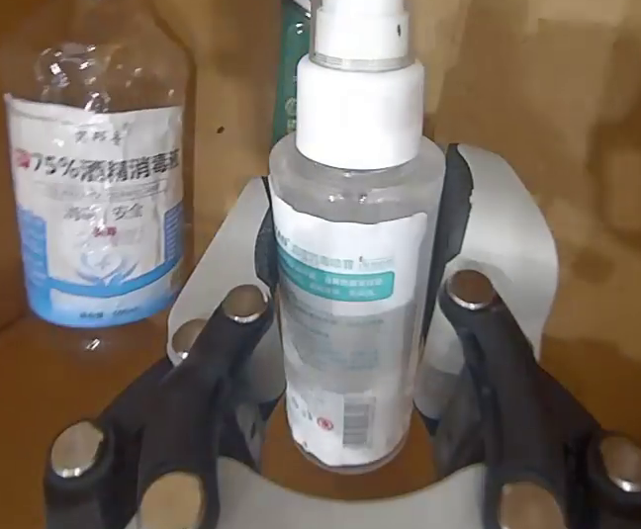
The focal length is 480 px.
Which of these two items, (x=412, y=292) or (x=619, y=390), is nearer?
(x=412, y=292)

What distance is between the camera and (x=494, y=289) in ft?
0.286

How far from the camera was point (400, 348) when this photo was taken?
0.117m

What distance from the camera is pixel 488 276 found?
0.093 m

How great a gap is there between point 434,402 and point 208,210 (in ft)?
0.519

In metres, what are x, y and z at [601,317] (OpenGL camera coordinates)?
(0.108, -0.022, -0.178)

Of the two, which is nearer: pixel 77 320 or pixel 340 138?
pixel 340 138

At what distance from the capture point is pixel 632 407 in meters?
0.188

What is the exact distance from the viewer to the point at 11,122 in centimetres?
17.1

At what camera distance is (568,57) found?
14.1cm

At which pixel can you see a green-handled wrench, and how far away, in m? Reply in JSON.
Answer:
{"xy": [290, 9], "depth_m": 0.164}

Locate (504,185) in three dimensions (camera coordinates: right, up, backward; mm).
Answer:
(42, 18, -104)

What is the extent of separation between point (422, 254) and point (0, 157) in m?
0.184

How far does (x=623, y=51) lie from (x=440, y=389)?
12.4cm

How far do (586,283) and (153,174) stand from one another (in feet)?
0.562

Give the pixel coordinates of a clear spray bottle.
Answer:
[351,237]

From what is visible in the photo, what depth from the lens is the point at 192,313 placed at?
94 millimetres

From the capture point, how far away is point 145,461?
0.231 feet

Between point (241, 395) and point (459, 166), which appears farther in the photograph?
point (459, 166)
